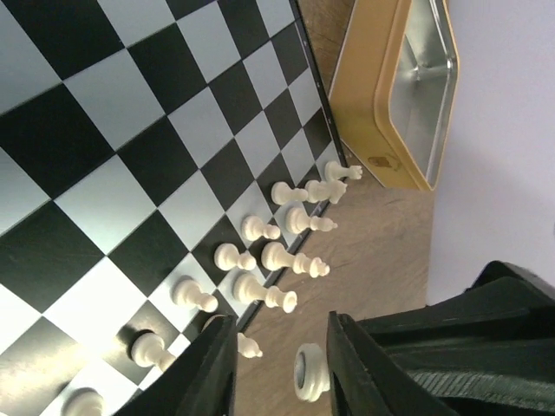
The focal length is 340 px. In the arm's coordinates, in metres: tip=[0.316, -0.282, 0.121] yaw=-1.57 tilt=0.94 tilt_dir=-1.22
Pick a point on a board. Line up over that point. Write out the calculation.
Board: at (154, 119)
Where the gripper would land: (117, 270)
Error right in the picture ≈ 0.023 m
Error up in the picture ≈ 0.068 m
Picture right, in the arm's axes = (cos(yaw), sin(yaw)) = (cos(-1.57), sin(-1.57)) = (0.001, -1.000)
Picture up, in the arm's axes = (-sin(yaw), cos(yaw)) = (1.000, 0.001)
Move = error right × picture right + error up × picture up = 0.023 × (0.001, -1.000) + 0.068 × (1.000, 0.001) = (0.068, -0.023) m
Goal = tip + move = (0.316, -0.282) + (0.068, -0.023) = (0.384, -0.305) m
Distance to move = √(0.068² + (-0.023)²) = 0.072 m
Lined up before the move (within 0.02 m)? 0.072 ≥ 0.02, so no
